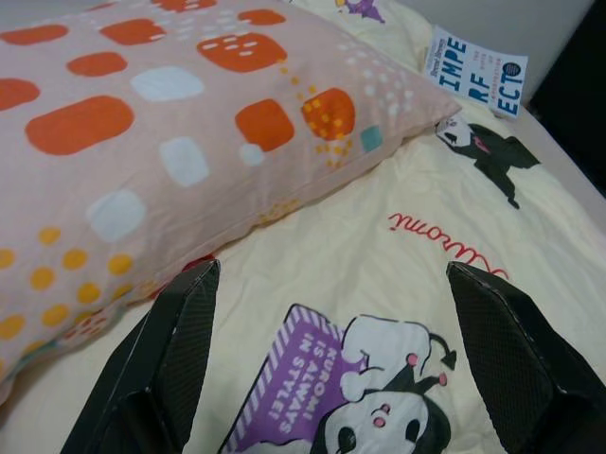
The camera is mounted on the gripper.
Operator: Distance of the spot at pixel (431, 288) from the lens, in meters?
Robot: 0.403
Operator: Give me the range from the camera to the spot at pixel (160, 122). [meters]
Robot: 0.320
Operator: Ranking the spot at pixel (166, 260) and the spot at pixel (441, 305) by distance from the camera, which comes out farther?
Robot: spot at pixel (441, 305)
